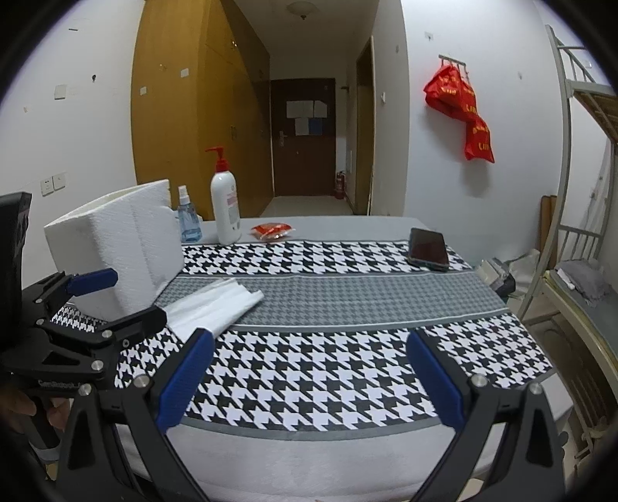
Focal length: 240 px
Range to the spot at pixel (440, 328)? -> around 24.6 centimetres
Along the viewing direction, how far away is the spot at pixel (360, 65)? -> around 197.0 centimetres
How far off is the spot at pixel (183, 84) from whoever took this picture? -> around 103.2 centimetres
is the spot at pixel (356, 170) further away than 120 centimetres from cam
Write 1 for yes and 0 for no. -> 1
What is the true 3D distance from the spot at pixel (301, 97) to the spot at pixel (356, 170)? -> around 172.0 centimetres
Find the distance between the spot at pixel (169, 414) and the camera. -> around 5.9 centimetres
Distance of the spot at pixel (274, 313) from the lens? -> around 28.4 centimetres
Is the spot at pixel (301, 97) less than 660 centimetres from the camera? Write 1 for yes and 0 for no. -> 1
